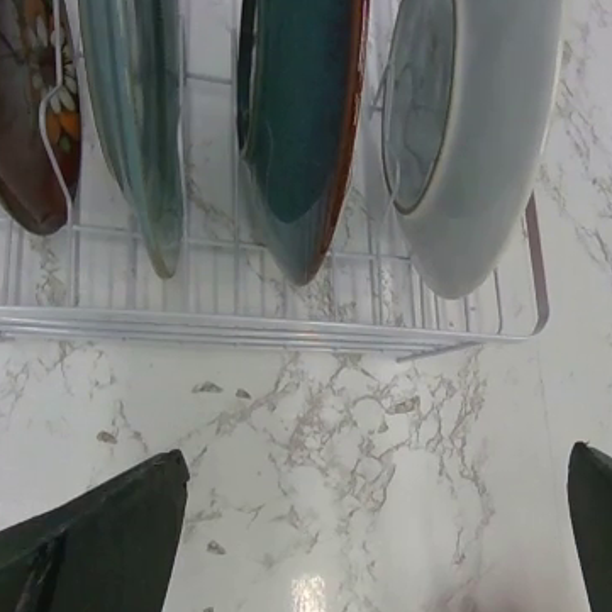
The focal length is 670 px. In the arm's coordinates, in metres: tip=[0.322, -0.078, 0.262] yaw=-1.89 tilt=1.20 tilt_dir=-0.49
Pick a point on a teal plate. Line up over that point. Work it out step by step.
Teal plate: pixel (127, 7)
Going straight down, the gripper lands at: (208, 529)
Gap right in the image ≈ -0.066 m
Gap up in the image ≈ 0.157 m
Image right, in the arm's axes = (cos(yaw), sin(yaw)) = (cos(-1.89), sin(-1.89)) = (-0.314, -0.949)
Image up, in the arm's axes = (-sin(yaw), cos(yaw)) = (0.949, -0.314)
Move = gap right · image right + gap up · image up = -0.066 · (-0.314, -0.949) + 0.157 · (0.949, -0.314) = (0.170, 0.013) m
Goal = tip + move = (0.322, -0.078) + (0.170, 0.013) = (0.492, -0.065) m
Length of the move = √(0.170² + 0.013²) = 0.170 m
Lined up to begin with (within 0.02 m)? 0.170 ≥ 0.02, so no
